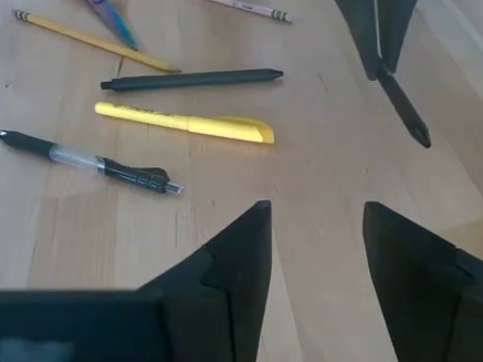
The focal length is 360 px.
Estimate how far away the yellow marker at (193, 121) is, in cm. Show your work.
Actual size ≈ 13.4 cm
Edges: (95, 106), (273, 133)
Apparent size = √((273 - 95)² + (133 - 106)²) = 180 px
Depth = focal length · actual size / apparent size = 360 · 13.4 / 180 = 26.8 cm
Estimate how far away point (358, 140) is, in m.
0.257
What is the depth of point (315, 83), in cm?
29.1
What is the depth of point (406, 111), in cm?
27.4
